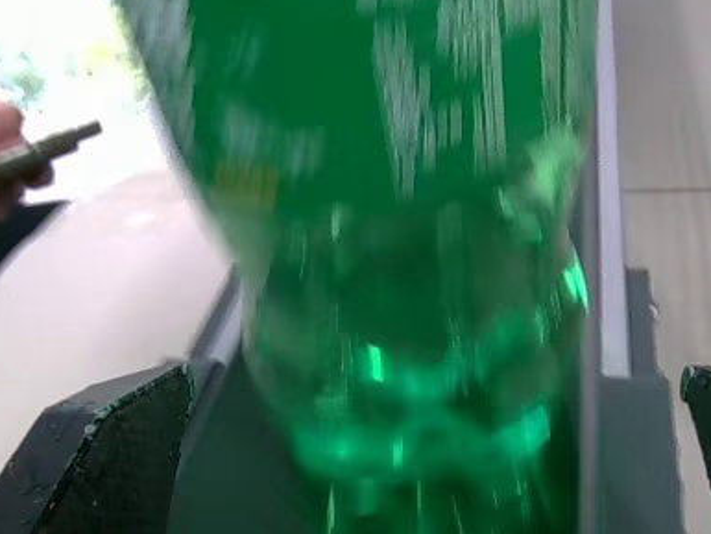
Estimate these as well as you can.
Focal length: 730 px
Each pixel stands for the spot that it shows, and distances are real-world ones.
Measured point to point, the spot at pixel (126, 400) and the spot at pixel (678, 237) are 0.264 m apart.
As the crow flies, the spot at pixel (680, 157) to the spot at pixel (680, 143) is 0.013 m.
In this image, the depth of the spot at pixel (680, 157) is roughly 0.334 m.
The camera sees the spot at pixel (100, 438) at a depth of 0.071 m.
